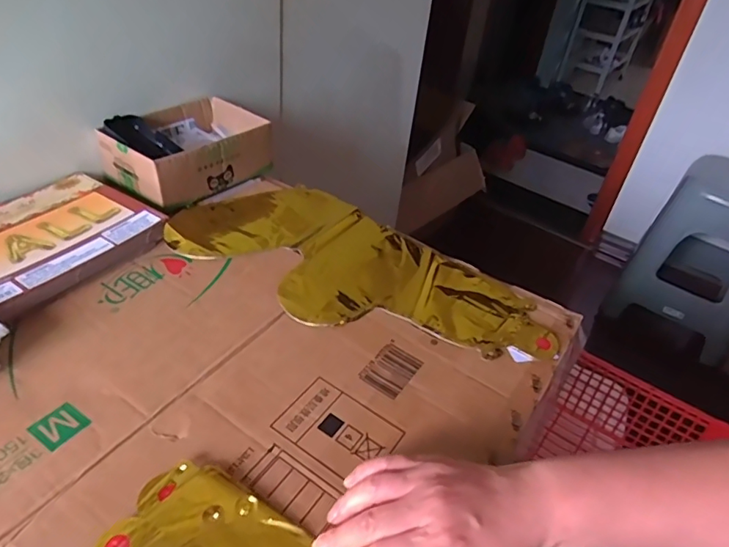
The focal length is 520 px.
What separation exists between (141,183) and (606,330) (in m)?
1.775

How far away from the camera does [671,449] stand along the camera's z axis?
13.89 inches

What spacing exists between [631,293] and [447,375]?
1619mm

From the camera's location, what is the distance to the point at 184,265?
57.2cm

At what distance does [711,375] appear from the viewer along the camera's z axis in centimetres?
185.3

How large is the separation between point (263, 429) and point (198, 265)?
22.7 cm

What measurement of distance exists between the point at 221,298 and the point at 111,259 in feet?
0.415

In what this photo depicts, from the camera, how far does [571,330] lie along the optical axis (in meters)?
0.556

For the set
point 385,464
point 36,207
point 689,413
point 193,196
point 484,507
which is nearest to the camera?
point 484,507

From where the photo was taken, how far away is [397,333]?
0.519 m

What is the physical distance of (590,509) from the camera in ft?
1.087

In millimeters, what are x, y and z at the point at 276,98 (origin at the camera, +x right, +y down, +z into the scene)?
(-157, -310, 927)

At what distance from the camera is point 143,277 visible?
0.550m

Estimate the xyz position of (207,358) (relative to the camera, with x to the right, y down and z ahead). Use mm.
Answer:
(-140, 76, 466)

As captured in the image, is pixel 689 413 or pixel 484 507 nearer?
pixel 484 507

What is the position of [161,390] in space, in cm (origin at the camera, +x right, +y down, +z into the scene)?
(-17.0, 9.8, 43.8)

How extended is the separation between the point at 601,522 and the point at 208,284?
41.3cm

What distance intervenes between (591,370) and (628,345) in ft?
3.789

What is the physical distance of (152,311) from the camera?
0.507 metres

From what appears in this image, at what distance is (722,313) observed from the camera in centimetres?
174.3

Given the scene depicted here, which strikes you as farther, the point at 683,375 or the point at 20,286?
the point at 683,375

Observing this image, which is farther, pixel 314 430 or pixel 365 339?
pixel 365 339

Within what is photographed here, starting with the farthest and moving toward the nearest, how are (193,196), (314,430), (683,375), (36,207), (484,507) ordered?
(683,375), (193,196), (36,207), (314,430), (484,507)
